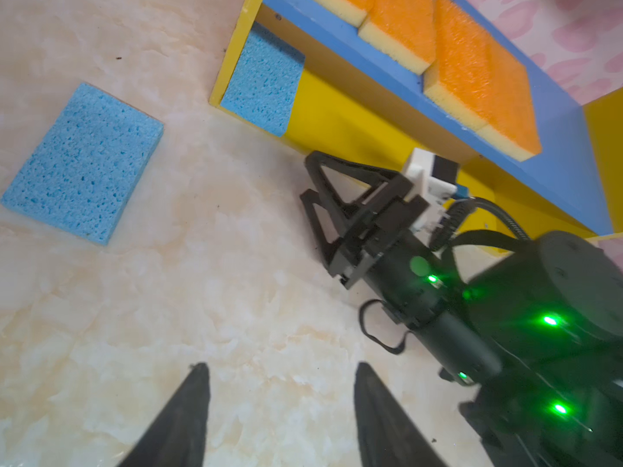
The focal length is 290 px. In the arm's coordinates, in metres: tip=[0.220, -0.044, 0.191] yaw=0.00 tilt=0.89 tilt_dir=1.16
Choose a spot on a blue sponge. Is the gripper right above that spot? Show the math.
Blue sponge: at (72, 185)
Where the gripper would land: (181, 344)
Gap right in the picture ≈ -0.099 m
Gap up in the picture ≈ 0.116 m
Picture right, in the arm's axes = (cos(yaw), sin(yaw)) = (cos(0.00), sin(0.00)) = (1.000, 0.000)
Picture up, in the arm's axes = (-sin(yaw), cos(yaw)) = (0.000, 1.000)
Move = gap right × picture right + gap up × picture up = -0.099 × (1.000, 0.000) + 0.116 × (0.000, 1.000) = (-0.099, 0.116) m
Goal = tip + move = (0.220, -0.044) + (-0.099, 0.116) = (0.121, 0.072) m
Distance to move = √((-0.099)² + 0.116²) = 0.153 m
Lined up (within 0.02 m)? 0.153 ≥ 0.02, so no
